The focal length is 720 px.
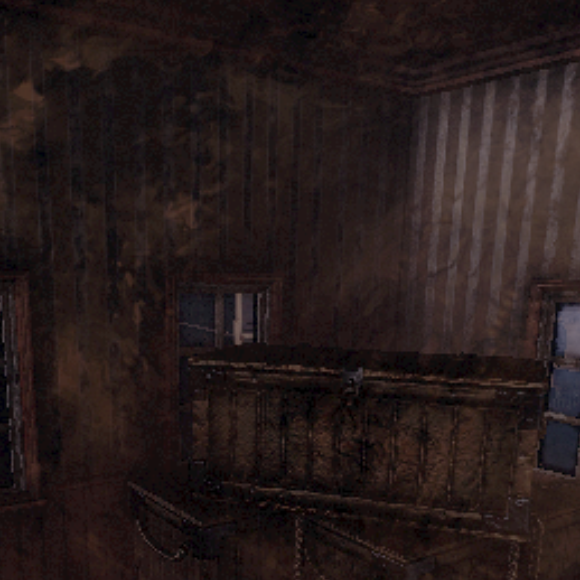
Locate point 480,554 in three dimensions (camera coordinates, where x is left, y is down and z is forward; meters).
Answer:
(-1.11, 1.53, 3.97)

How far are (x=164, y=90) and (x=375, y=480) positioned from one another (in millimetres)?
2990

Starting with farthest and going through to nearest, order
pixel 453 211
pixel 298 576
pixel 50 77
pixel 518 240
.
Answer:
pixel 453 211
pixel 518 240
pixel 50 77
pixel 298 576

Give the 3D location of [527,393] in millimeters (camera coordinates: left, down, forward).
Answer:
(-1235, 559, 3764)

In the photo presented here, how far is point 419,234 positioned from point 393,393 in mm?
2823

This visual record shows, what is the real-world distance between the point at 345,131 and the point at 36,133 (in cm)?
254

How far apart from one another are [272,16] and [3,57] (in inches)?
69.8

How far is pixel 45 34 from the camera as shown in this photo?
15.5 ft

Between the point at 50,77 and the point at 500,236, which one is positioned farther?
the point at 500,236

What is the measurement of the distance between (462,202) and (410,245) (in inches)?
24.6

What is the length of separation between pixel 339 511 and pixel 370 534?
278 millimetres

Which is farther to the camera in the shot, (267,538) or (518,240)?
(518,240)

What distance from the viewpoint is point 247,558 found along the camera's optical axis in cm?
424

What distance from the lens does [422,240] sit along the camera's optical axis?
6.54m

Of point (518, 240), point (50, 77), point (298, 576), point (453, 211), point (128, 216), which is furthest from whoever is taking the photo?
point (453, 211)

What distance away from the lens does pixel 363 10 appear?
5146mm

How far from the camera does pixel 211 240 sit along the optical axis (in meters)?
5.48

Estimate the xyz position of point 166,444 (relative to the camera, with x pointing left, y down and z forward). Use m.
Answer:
(0.92, 1.16, 5.20)

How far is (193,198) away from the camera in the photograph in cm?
538

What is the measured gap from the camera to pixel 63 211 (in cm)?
480

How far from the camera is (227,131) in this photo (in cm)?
554

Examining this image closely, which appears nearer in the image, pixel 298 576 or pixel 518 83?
pixel 298 576

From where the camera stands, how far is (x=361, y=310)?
21.1 ft
